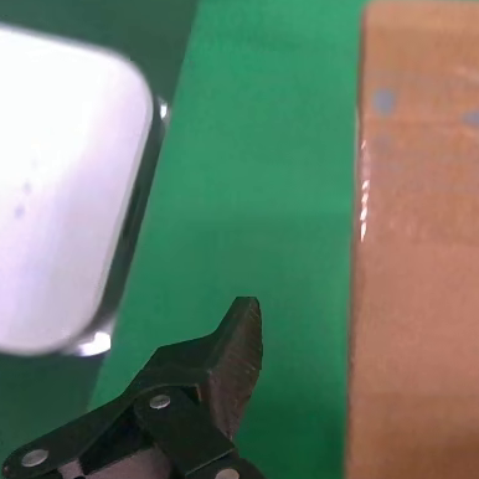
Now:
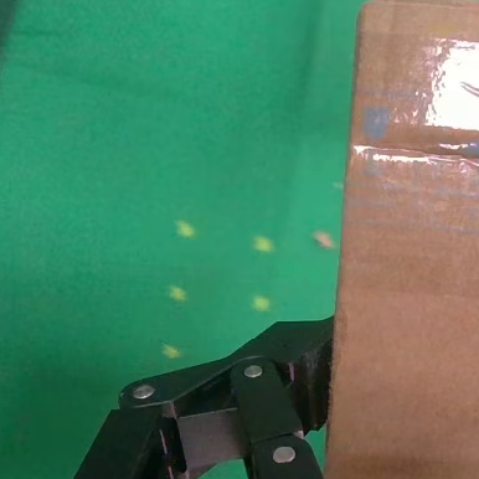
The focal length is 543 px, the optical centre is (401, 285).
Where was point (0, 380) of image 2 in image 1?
hidden
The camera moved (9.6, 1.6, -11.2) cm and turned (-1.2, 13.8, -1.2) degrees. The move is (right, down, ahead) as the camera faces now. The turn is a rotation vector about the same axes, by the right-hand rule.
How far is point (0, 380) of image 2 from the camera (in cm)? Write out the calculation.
In image 1: hidden, so can't triangulate
Depth ≈ 42.2 cm
